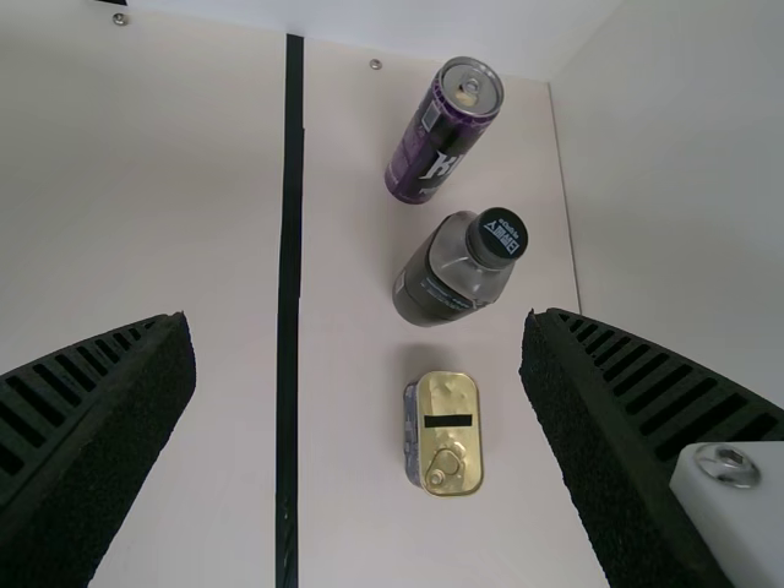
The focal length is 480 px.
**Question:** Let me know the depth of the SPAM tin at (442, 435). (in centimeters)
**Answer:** I'd estimate 39.8 cm.

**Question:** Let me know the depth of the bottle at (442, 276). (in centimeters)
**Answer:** I'd estimate 35.5 cm.

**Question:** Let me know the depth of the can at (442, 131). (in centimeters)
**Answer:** I'd estimate 38.3 cm.

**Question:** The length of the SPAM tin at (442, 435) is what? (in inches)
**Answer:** It's 4.0 in long.

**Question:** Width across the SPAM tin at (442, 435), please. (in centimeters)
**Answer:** Somewhere near 6.5 cm.

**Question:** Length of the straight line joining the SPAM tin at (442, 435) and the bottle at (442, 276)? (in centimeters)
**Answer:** Straight line: 13.7 cm.

